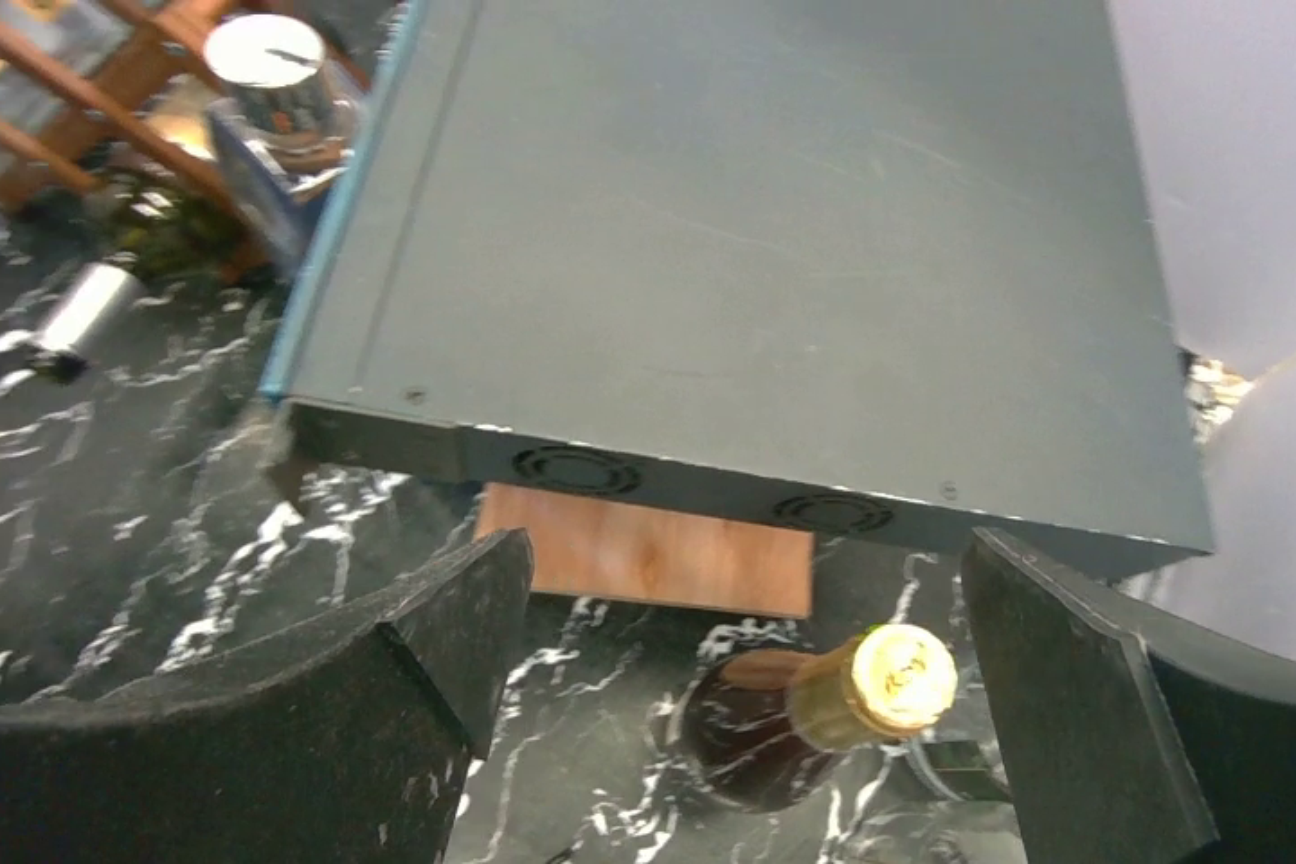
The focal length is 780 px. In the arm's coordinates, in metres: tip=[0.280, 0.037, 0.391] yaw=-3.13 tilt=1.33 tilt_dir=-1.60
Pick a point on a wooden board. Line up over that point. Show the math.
Wooden board: pixel (618, 549)
Where the gripper would land: (644, 732)
Gap right in the picture ≈ -0.023 m
Gap up in the picture ≈ 0.112 m
Picture right, in the arm's axes = (cos(yaw), sin(yaw)) = (cos(-3.13), sin(-3.13)) = (-1.000, -0.012)
Picture up, in the arm's axes = (-sin(yaw), cos(yaw)) = (0.012, -1.000)
Move = gap right × picture right + gap up × picture up = -0.023 × (-1.000, -0.012) + 0.112 × (0.012, -1.000) = (0.024, -0.112) m
New position = tip + move = (0.280, 0.037) + (0.024, -0.112) = (0.304, -0.075) m
Length of the move = √(0.024² + (-0.112)²) = 0.115 m
Lined up to begin with (within 0.02 m)? 0.115 ≥ 0.02, so no
